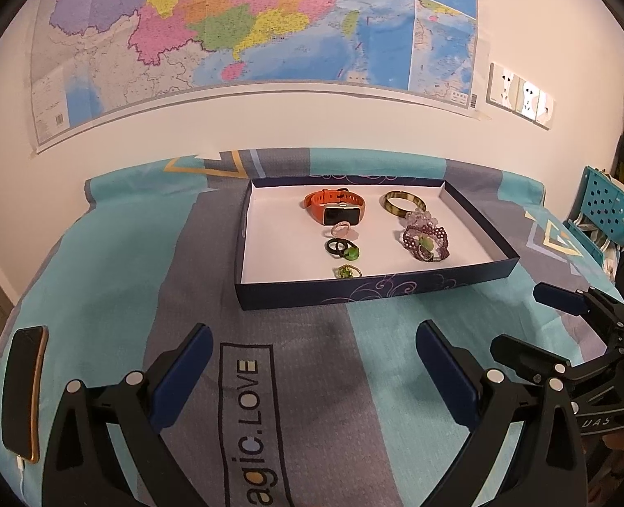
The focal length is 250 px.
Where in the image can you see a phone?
(24, 394)

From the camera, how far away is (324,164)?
0.38 metres

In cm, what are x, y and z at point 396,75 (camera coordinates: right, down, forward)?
(13.4, -28.4, 31.3)

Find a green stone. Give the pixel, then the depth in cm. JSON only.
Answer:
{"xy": [352, 252], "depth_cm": 24.3}

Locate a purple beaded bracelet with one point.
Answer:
(426,242)

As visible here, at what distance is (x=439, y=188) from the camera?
356 mm

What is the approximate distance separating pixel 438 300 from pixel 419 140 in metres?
0.31

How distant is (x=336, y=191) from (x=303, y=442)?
27.9 cm

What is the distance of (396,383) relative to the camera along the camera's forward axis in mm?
154

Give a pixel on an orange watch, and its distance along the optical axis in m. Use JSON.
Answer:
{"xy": [336, 207], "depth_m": 0.272}

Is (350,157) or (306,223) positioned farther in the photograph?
(350,157)

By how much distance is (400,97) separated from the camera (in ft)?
1.11

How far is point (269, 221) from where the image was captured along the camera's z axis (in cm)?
28.8

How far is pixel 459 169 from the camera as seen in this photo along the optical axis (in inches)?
16.08

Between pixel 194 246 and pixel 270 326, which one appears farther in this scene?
pixel 194 246

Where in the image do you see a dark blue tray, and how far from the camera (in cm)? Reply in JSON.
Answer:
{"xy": [352, 293], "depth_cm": 19.9}

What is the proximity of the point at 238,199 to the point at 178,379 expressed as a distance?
11.30 inches

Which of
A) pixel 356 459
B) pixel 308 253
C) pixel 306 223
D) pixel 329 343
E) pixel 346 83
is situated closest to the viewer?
pixel 356 459

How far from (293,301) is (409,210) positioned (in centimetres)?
21.8

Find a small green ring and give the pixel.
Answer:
(347, 272)

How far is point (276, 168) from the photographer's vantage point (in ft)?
1.24

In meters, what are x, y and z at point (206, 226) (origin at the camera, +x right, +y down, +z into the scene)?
(-0.124, -0.031, 0.278)

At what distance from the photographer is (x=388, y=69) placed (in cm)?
30.6
